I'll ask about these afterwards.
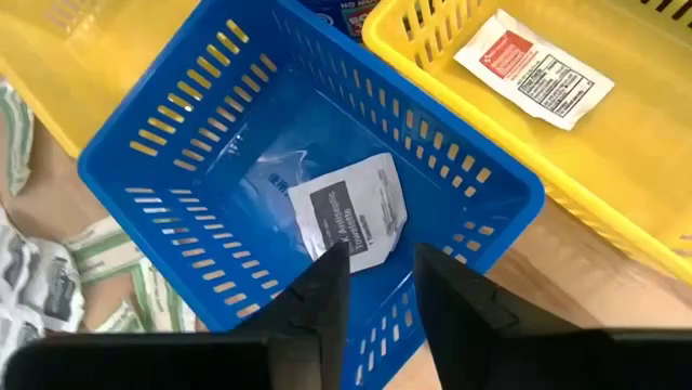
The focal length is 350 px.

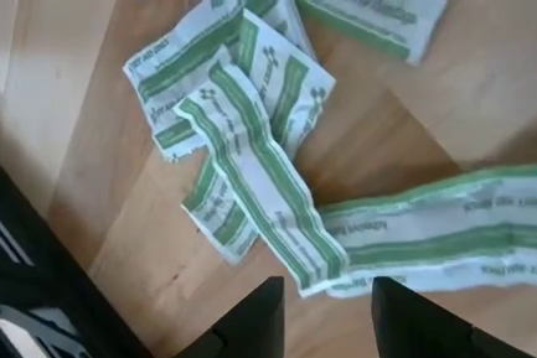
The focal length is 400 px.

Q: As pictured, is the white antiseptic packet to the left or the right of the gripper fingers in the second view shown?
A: right
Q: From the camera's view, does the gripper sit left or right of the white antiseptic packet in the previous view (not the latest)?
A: left
